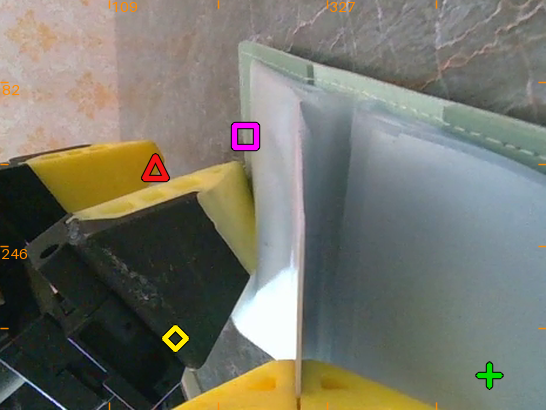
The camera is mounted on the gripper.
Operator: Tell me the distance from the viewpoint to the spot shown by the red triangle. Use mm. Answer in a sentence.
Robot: The depth is 253 millimeters.
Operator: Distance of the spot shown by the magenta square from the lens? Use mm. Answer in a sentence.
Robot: It's about 174 millimeters away.
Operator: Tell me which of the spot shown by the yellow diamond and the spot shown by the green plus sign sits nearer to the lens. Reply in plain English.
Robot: Looks like the spot shown by the green plus sign.
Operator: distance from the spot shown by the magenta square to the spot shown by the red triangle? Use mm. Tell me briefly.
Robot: roughly 95 millimeters
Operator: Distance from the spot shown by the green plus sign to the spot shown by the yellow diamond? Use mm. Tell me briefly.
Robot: Around 98 millimeters.
